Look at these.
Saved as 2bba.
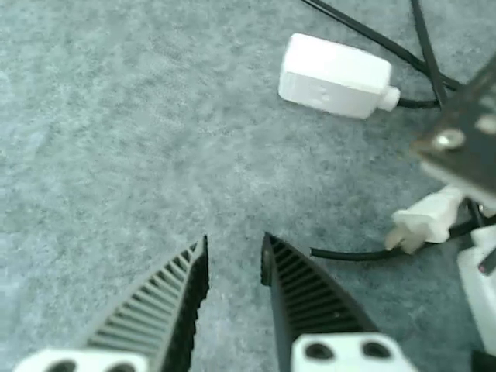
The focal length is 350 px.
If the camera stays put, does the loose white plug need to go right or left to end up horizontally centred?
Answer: left
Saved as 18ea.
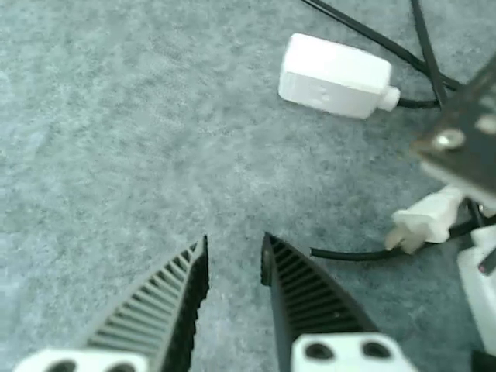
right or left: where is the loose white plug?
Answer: right
